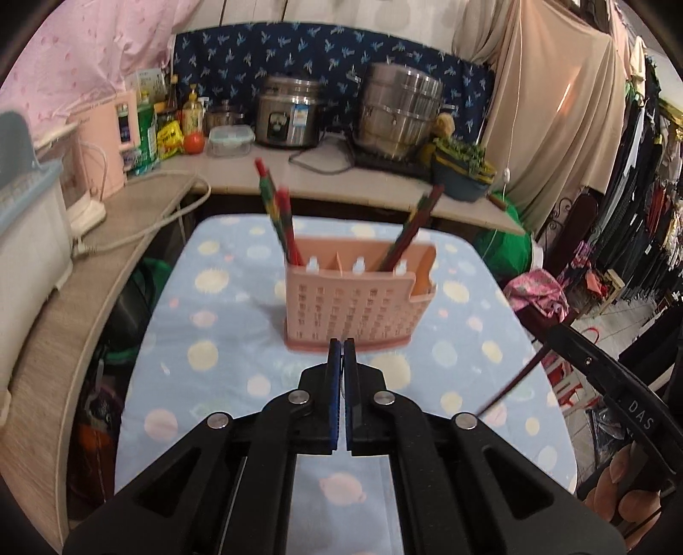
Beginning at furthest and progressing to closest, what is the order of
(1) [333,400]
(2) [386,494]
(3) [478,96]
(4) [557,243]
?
(4) [557,243]
(3) [478,96]
(2) [386,494]
(1) [333,400]

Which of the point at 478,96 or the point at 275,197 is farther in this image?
the point at 478,96

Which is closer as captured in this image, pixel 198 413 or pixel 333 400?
pixel 333 400

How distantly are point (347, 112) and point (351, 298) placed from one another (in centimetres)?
105.7

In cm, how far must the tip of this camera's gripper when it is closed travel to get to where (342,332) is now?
20.1

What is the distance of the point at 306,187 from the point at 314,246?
0.39 meters

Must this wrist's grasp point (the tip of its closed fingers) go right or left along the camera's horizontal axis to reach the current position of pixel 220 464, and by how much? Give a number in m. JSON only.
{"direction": "left", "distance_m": 0.032}

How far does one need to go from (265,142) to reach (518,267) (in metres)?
1.13

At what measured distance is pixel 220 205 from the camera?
63.4cm

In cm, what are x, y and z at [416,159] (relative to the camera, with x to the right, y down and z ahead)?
(26.6, -42.2, 85.1)

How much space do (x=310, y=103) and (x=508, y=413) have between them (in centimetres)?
96.5

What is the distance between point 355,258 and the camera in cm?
32.6

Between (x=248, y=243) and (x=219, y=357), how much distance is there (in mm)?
253

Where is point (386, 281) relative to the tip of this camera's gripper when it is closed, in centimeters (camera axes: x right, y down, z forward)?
(4.6, -3.0, 14.1)

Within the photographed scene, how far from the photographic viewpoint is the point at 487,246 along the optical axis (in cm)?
96.9

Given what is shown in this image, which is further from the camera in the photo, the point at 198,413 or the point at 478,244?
the point at 478,244

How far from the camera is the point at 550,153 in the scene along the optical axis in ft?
2.96

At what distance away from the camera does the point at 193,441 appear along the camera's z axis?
54mm

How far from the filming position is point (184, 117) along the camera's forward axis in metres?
0.72

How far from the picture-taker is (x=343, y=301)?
0.937ft

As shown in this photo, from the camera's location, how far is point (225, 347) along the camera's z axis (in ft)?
1.07

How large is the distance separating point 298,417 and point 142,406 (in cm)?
31.4

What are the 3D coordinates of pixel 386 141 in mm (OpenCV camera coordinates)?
(143, -435, 759)

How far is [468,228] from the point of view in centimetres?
87.4

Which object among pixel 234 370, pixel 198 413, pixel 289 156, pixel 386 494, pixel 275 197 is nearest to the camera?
pixel 275 197

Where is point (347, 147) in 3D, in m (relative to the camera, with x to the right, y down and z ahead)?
(0.021, -0.523, 0.974)

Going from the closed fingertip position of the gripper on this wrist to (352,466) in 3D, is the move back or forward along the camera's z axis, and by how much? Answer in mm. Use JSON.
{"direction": "forward", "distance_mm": 113}
